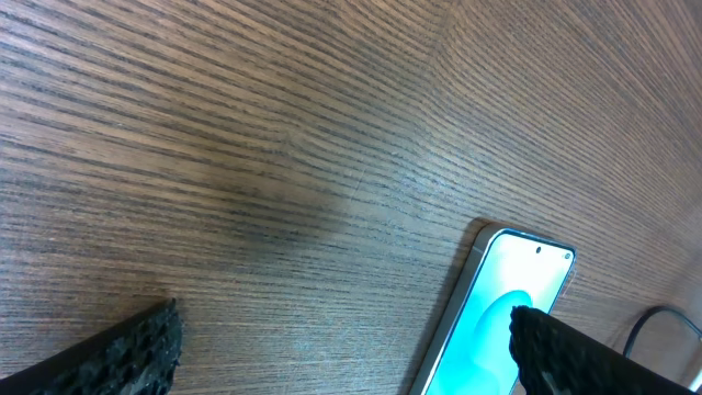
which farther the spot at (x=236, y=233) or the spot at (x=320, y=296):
The spot at (x=320, y=296).
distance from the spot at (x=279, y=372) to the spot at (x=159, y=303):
4.9 cm.
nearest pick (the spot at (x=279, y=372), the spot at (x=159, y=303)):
The spot at (x=159, y=303).
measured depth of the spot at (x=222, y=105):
8.8 cm.
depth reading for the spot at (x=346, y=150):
10.8 cm.
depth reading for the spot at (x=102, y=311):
8.8 cm.
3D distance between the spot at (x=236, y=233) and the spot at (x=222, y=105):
3.4 cm.
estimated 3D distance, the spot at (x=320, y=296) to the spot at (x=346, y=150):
5.0 cm.
